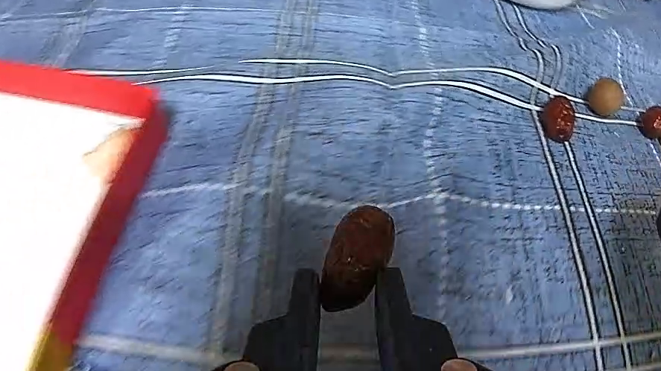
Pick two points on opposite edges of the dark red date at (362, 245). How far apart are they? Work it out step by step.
Physical size ≈ 3.2 cm
Edge pixels: (337, 311), (377, 206)
Size in the image = √((377 − 337)² + (311 − 206)²) = 112 px
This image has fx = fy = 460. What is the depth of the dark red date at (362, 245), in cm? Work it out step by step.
Distance = focal length × physical size / size in the image = 460 × 3.2 / 112 = 13.1 cm
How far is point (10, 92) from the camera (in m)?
0.209
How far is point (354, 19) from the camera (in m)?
0.288
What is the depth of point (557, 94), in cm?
24.1
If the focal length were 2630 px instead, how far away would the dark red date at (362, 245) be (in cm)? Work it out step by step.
Distance = focal length × physical size / size in the image = 2630 × 3.2 / 112 = 75.1 cm
